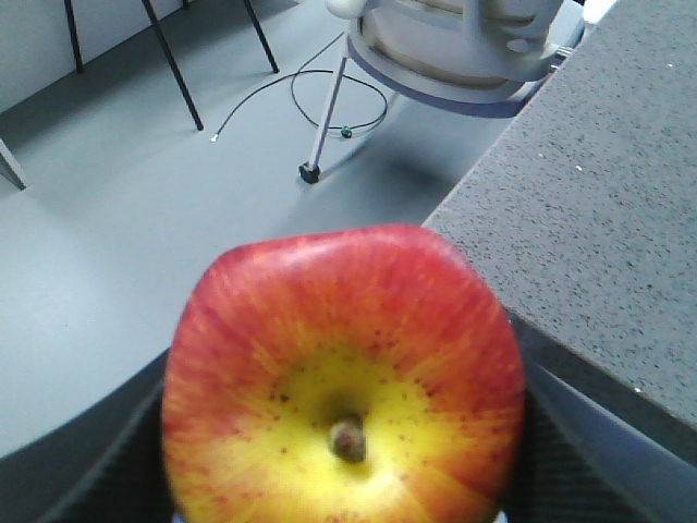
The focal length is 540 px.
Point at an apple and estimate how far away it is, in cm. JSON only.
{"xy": [346, 382], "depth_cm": 8.8}
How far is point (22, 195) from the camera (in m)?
1.470
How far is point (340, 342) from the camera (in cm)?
8.7
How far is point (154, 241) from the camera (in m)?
1.394
